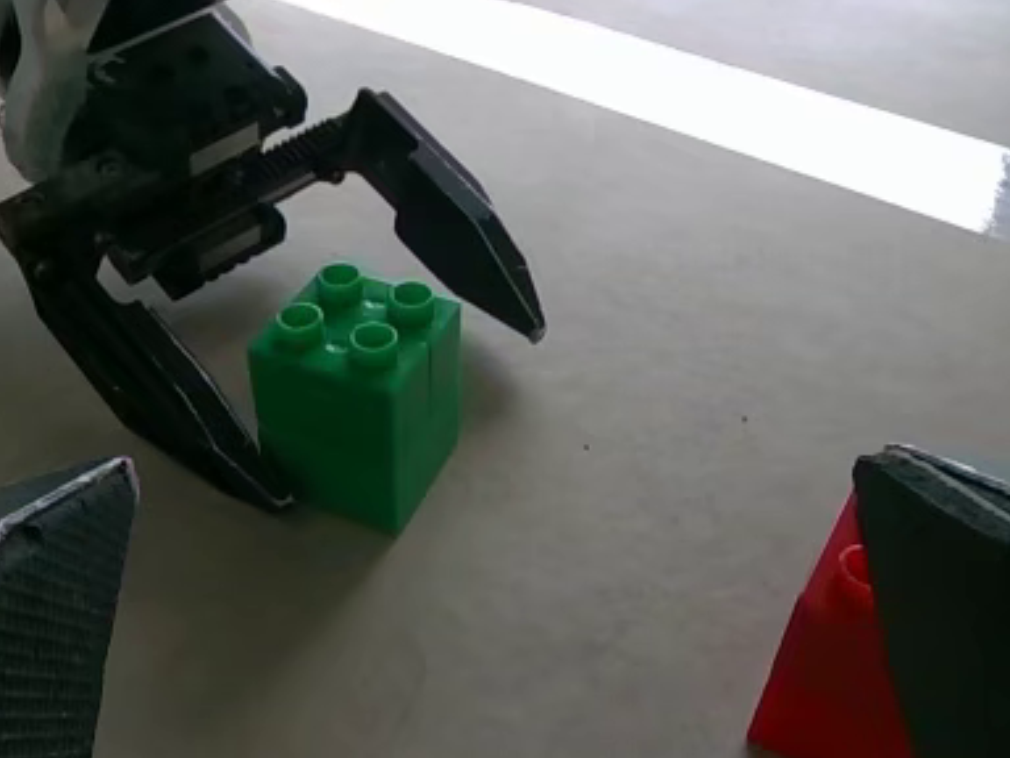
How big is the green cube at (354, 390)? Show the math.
True size ≈ 4.9 cm
Endpoints: (313, 504), (393, 284)
Size in pixels = √((393 − 313)² + (504 − 284)²) = 234 px
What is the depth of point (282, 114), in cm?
23.8
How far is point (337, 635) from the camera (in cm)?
19.0
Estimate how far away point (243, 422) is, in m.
0.22
